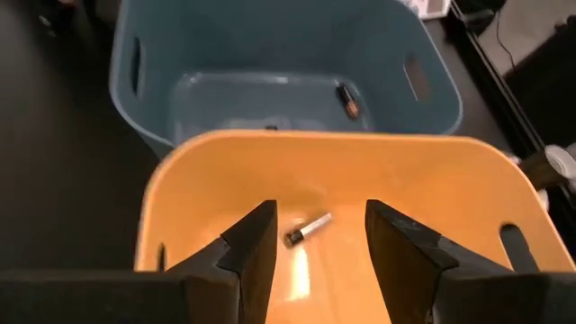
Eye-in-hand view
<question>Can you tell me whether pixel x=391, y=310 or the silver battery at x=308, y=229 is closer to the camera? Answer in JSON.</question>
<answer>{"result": "pixel x=391, y=310"}</answer>
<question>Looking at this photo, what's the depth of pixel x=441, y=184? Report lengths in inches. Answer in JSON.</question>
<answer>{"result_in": 10.9}</answer>
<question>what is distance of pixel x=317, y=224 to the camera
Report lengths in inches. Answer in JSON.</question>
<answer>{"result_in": 11.3}</answer>
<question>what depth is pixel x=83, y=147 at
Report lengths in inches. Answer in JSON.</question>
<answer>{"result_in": 11.6}</answer>
